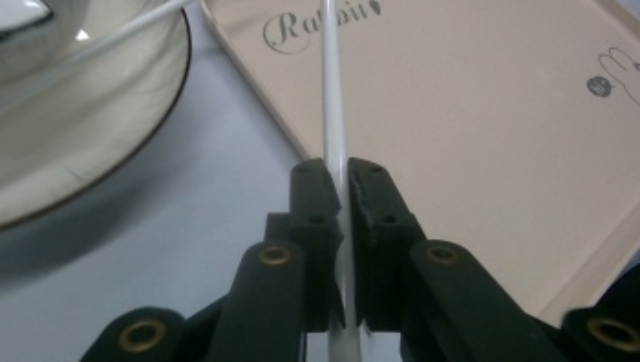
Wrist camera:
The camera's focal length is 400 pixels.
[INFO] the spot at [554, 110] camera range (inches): 11.3
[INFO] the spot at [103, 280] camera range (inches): 5.8
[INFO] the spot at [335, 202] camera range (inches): 3.6
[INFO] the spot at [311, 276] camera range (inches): 3.1
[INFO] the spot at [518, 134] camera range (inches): 10.3
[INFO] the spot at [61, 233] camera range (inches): 5.9
